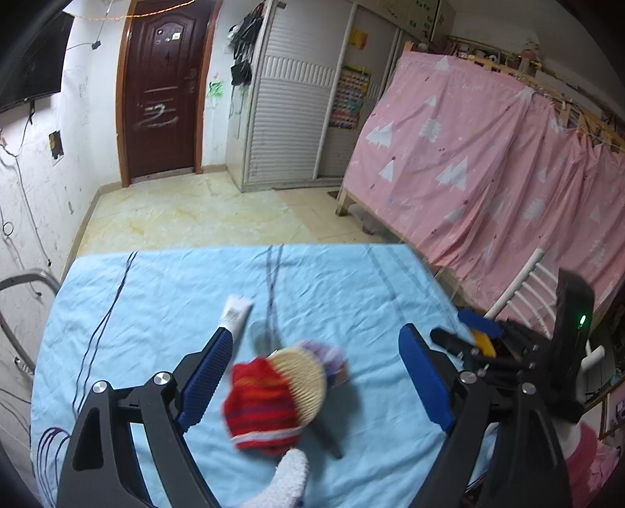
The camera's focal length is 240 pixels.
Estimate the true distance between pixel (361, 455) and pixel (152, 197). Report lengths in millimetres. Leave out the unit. 2283
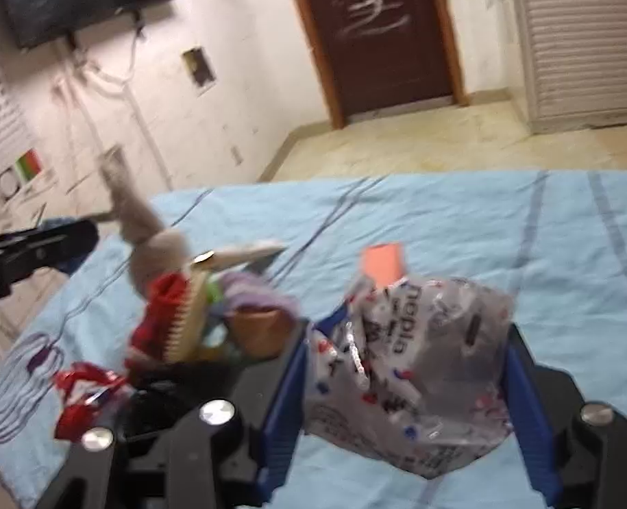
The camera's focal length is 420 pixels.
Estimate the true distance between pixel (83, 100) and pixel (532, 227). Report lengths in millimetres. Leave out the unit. 1380
